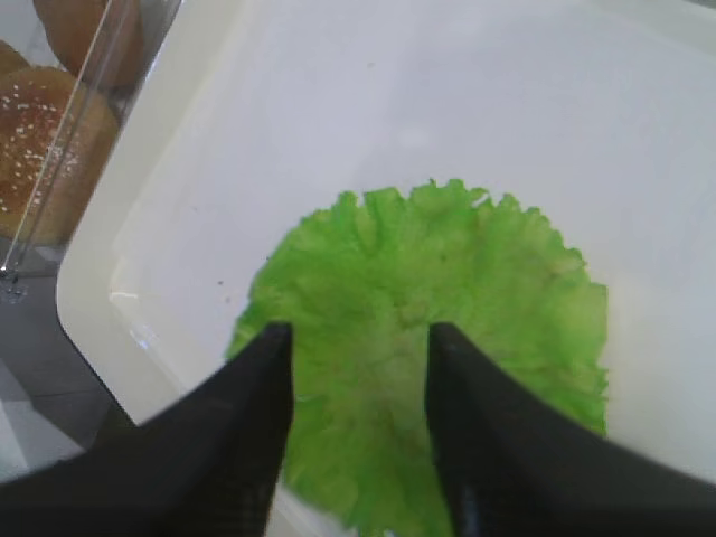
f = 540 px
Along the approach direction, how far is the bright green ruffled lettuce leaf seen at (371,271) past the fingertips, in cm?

6.8cm

